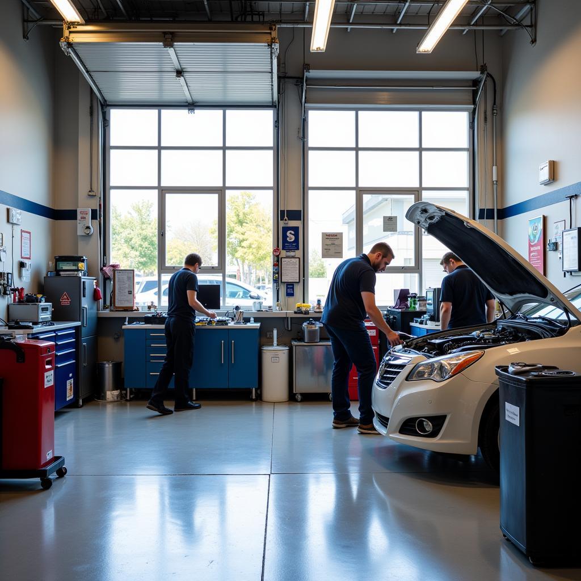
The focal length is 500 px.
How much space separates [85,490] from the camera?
3.02 metres

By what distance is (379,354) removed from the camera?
6.31m

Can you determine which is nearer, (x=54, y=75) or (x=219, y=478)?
(x=219, y=478)

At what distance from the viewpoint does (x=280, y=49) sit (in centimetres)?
672

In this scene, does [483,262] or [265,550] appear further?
[483,262]

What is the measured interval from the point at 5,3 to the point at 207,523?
5.91 m

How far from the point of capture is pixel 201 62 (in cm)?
568

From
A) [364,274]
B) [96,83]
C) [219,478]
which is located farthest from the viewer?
[96,83]

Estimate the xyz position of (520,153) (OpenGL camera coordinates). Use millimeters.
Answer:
(2865, 1710, -6219)

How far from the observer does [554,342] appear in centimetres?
288

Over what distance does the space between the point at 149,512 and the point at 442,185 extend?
5.71 m

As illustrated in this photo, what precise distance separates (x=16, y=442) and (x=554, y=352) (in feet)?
10.6

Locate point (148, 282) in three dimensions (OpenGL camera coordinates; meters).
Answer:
(-1.92, 0.11, -6.74)

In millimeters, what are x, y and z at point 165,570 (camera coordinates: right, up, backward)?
(-526, -1178, -2096)

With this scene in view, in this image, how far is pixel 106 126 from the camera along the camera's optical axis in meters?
6.77

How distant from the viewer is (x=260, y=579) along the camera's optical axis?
2.03 m

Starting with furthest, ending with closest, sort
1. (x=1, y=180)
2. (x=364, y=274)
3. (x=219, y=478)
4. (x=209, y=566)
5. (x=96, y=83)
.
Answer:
(x=96, y=83)
(x=1, y=180)
(x=364, y=274)
(x=219, y=478)
(x=209, y=566)

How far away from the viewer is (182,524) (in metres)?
2.53

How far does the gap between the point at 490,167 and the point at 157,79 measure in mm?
4479

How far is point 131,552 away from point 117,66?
211 inches

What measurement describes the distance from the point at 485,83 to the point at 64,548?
7044mm

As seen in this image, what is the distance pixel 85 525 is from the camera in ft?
8.32
